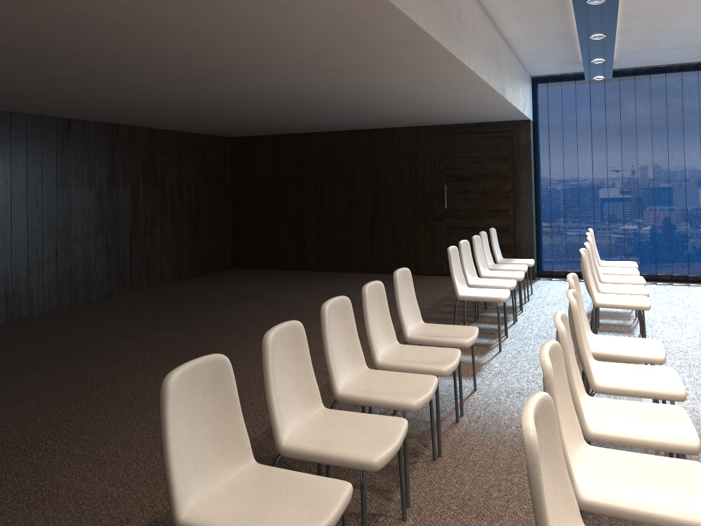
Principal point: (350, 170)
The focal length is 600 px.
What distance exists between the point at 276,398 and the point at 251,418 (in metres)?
1.63

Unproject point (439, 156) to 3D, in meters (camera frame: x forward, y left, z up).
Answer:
(9.80, -1.46, 0.23)

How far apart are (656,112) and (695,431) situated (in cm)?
725

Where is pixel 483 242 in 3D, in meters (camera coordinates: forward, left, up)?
(7.52, -1.67, -0.91)

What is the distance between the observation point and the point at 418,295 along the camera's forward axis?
319 inches

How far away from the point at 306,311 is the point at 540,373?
3204 mm

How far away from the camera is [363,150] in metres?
10.3

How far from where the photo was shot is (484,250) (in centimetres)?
726

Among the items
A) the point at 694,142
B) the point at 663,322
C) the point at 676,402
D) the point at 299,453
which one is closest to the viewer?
the point at 299,453

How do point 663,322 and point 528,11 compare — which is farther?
point 663,322

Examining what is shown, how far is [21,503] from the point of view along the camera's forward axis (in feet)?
9.54

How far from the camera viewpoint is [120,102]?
6.54 meters

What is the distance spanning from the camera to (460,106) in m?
7.49

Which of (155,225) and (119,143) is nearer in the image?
(119,143)

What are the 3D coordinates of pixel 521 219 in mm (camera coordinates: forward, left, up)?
(9251, -2633, -758)

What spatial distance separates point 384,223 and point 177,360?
5331 mm

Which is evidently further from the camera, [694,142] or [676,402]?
[694,142]

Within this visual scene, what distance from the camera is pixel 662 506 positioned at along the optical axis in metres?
1.89

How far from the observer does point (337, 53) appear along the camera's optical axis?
433 centimetres

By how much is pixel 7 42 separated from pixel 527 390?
4.24 metres

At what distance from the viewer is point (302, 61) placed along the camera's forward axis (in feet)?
15.1

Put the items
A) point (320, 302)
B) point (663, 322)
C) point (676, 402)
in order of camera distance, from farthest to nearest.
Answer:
1. point (320, 302)
2. point (663, 322)
3. point (676, 402)

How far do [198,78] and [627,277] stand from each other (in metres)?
4.84
